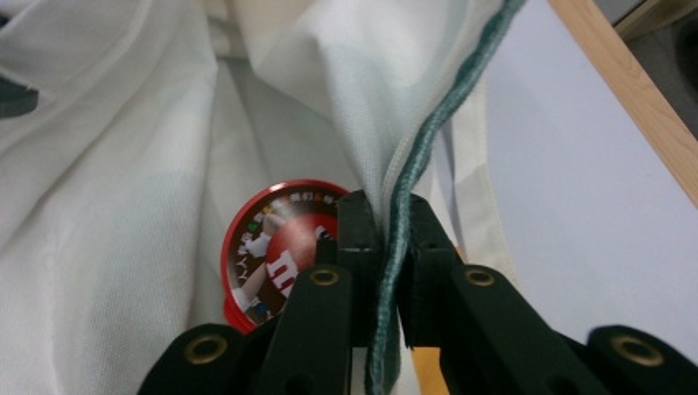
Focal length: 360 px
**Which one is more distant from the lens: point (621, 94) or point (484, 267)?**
Point (621, 94).

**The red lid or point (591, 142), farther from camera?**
Point (591, 142).

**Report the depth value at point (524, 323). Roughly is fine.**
~6 cm.

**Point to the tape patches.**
The camera can't see the tape patches from here.

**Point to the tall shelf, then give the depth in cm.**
I can't spot any tall shelf.

